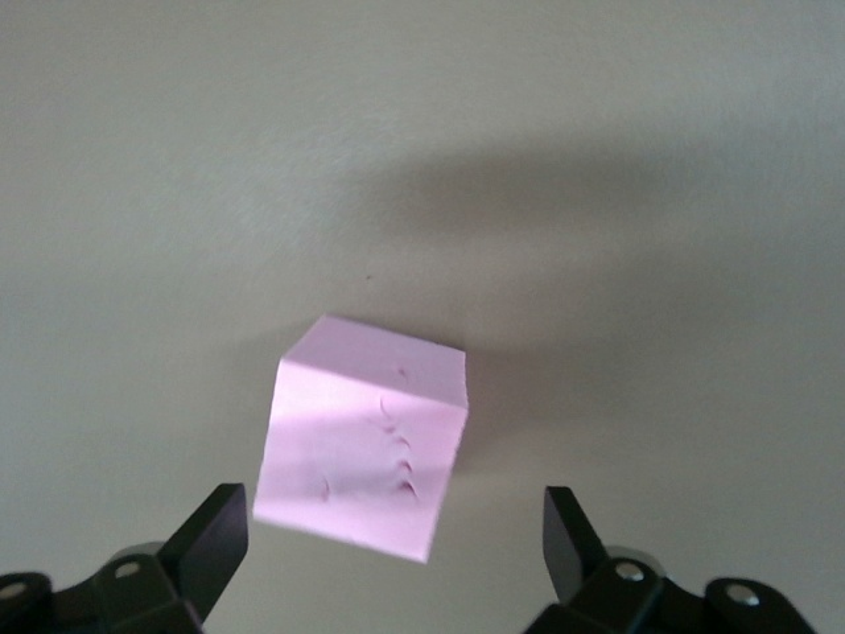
To fit around the pink block at (367,412), the fingers should spread 62 mm.
The z-distance from the camera to the pink block at (367,412) is 167 mm.
